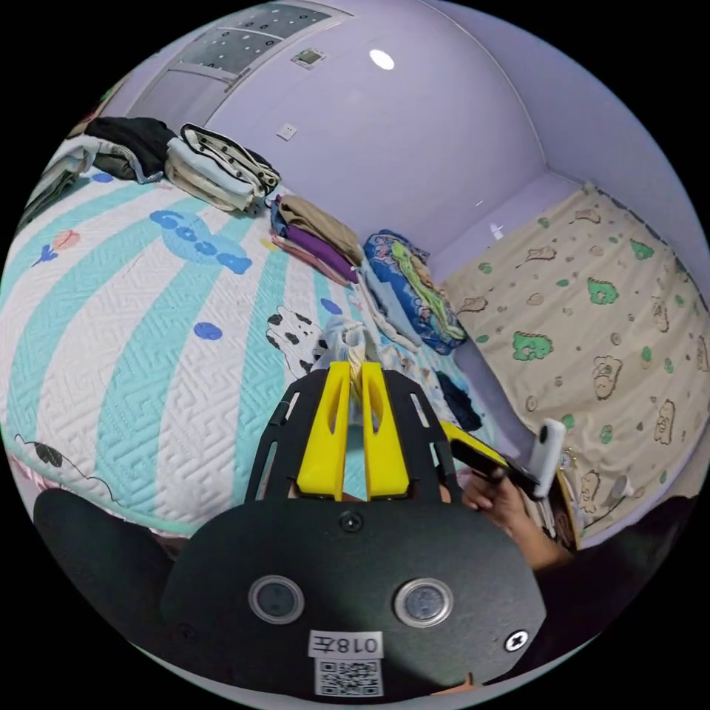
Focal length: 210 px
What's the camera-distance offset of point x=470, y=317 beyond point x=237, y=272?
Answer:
Roughly 48.9 inches.
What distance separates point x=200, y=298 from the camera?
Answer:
Roughly 12.6 inches.
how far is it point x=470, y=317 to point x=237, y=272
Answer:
Roughly 71.6 inches.
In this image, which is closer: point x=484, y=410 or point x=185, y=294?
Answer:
Point x=185, y=294.
